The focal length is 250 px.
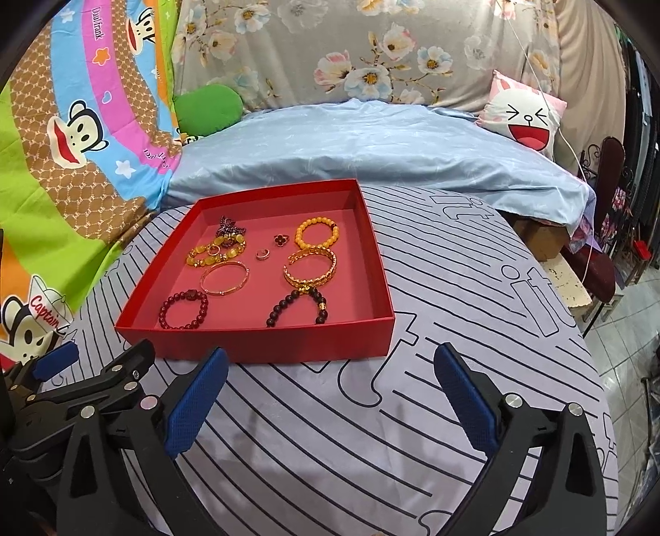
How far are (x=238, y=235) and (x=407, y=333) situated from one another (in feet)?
0.78

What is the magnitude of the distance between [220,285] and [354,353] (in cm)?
16.9

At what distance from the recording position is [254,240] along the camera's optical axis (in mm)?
323

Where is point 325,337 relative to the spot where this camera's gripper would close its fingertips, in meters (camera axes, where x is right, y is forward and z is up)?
(-0.005, 0.037, -0.003)

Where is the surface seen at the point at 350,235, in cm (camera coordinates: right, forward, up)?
(2.3, 31.2, 5.1)

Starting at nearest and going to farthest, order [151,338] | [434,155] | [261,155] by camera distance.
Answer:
[151,338] → [434,155] → [261,155]

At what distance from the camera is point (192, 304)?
0.25m

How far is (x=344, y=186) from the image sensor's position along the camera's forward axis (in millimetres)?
335

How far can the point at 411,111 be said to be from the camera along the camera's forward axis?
0.86 meters

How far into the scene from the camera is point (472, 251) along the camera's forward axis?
27.6 cm

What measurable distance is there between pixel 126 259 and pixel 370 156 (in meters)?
0.50

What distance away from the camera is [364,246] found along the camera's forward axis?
0.28 meters

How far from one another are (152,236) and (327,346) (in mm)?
393

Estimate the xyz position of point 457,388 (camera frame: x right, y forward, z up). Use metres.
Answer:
(0.048, 0.082, -0.042)

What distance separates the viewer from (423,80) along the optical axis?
873 mm

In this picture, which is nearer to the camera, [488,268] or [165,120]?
[488,268]

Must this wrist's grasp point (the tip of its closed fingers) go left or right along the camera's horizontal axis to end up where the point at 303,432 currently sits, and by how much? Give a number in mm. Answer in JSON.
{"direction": "left", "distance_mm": 20}

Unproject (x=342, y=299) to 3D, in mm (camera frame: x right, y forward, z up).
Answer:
(10, 238, -21)

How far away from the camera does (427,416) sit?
0.503ft

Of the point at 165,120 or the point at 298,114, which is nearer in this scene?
the point at 165,120

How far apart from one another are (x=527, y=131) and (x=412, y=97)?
570 millimetres

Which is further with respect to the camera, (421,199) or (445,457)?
(421,199)

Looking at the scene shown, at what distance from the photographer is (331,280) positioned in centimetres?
25.8

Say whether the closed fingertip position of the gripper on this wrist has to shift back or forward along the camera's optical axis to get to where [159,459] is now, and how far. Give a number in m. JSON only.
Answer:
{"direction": "back", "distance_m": 0.090}

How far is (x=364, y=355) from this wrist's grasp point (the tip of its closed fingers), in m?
0.07

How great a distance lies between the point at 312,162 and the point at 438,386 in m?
0.45

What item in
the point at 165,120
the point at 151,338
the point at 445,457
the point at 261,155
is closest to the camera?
the point at 445,457
